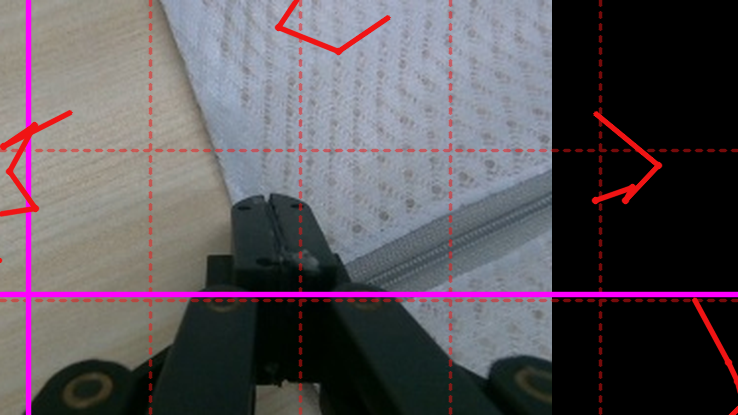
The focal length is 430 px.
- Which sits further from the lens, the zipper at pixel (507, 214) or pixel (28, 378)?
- the zipper at pixel (507, 214)
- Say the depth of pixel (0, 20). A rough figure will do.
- 11 cm
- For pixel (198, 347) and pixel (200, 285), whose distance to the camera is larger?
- pixel (200, 285)
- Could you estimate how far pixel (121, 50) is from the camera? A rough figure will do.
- 11 cm
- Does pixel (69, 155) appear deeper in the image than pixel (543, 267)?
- no
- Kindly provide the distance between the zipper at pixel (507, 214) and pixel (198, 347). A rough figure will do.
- 11 cm
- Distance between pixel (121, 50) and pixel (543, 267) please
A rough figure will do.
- 14 cm
